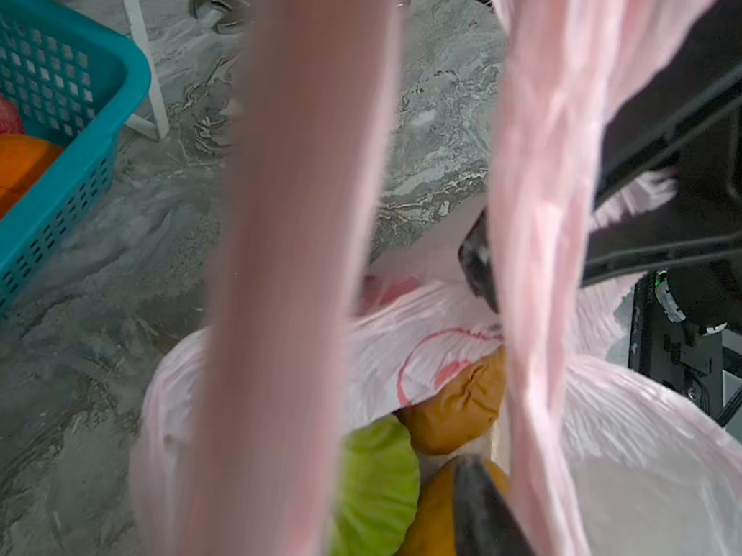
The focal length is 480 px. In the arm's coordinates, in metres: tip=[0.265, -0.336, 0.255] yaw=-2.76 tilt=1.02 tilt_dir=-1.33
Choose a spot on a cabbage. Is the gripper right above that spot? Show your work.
Cabbage: pixel (378, 468)
Going straight down, the gripper lands at: (299, 517)
Offset right in the image ≈ 0.034 m
Offset up in the image ≈ 0.020 m
Image right, in the arm's axes = (cos(yaw), sin(yaw)) = (cos(-2.76), sin(-2.76)) = (-0.928, -0.372)
Image up, in the arm's axes = (-sin(yaw), cos(yaw)) = (0.372, -0.928)
Move = offset right × image right + offset up × image up = 0.034 × (-0.928, -0.372) + 0.020 × (0.372, -0.928) = (-0.024, -0.031) m
Target = tip + move = (0.265, -0.336) + (-0.024, -0.031) = (0.241, -0.367) m
Distance to move = √((-0.024)² + (-0.031)²) = 0.039 m
Lined up (within 0.02 m)? 0.039 ≥ 0.02, so no
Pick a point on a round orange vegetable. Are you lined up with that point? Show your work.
Round orange vegetable: pixel (9, 162)
Going straight down, the gripper lands at: (299, 517)
Offset right in the image ≈ -0.189 m
Offset up in the image ≈ 0.168 m
Image right, in the arm's axes = (cos(yaw), sin(yaw)) = (cos(-2.76), sin(-2.76)) = (-0.928, -0.372)
Image up, in the arm's axes = (-sin(yaw), cos(yaw)) = (0.372, -0.928)
Move = offset right × image right + offset up × image up = -0.189 × (-0.928, -0.372) + 0.168 × (0.372, -0.928) = (0.238, -0.086) m
Target = tip + move = (0.265, -0.336) + (0.238, -0.086) = (0.503, -0.422) m
Distance to move = √(0.238² + (-0.086)²) = 0.253 m
Lined up (within 0.02 m)? 0.253 ≥ 0.02, so no
